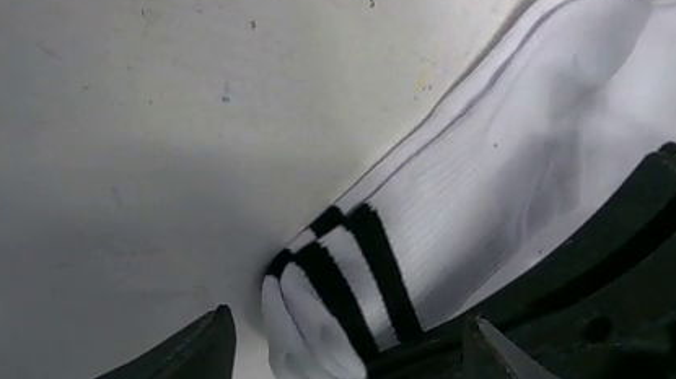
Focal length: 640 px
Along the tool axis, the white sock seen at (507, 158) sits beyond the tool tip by 92 millimeters.
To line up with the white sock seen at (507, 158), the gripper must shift right.
